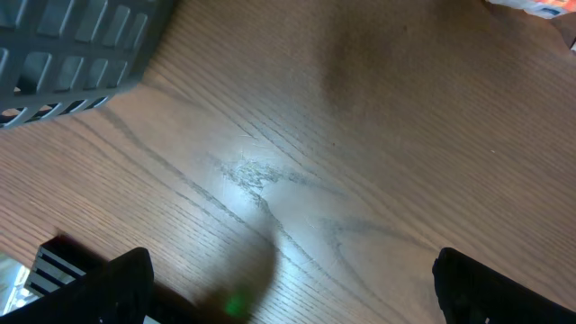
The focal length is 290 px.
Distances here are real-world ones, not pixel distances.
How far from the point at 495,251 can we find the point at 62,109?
1.166 ft

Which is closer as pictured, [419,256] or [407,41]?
[407,41]

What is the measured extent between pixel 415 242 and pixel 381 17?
195mm

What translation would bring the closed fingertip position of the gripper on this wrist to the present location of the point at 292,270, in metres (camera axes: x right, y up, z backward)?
(0.003, -0.071, -0.190)

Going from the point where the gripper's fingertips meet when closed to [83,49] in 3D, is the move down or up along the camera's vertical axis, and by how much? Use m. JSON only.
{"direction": "up", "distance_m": 0.098}

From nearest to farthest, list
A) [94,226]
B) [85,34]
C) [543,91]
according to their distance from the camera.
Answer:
1. [85,34]
2. [543,91]
3. [94,226]

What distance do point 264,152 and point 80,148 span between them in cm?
18.2

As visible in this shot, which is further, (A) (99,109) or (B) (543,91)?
(A) (99,109)

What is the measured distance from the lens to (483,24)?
222mm

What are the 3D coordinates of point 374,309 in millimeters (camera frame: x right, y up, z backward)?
(83, -144, -285)

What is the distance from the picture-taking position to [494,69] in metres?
0.227

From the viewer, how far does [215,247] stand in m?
0.289

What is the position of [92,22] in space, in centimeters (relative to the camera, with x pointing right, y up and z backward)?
(-10.8, 7.7, -15.8)

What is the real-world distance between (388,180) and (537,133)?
12.3 centimetres

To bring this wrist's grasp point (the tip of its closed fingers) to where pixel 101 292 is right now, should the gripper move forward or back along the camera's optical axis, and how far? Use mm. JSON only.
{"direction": "back", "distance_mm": 24}

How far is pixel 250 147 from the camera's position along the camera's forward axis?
0.861 ft

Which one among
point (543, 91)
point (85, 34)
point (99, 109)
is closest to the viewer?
point (85, 34)

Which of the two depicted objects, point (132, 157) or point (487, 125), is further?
point (132, 157)

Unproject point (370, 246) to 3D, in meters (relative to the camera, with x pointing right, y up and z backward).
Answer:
(0.074, -0.077, -0.271)

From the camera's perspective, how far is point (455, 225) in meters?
0.258

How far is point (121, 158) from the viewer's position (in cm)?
28.0

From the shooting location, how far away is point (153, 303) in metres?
0.301

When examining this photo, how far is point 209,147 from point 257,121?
5.2cm

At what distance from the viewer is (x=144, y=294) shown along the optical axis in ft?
0.300

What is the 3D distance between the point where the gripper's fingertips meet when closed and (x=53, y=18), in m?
0.155

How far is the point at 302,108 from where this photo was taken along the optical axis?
0.250 meters

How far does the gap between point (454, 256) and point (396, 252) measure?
0.653 ft
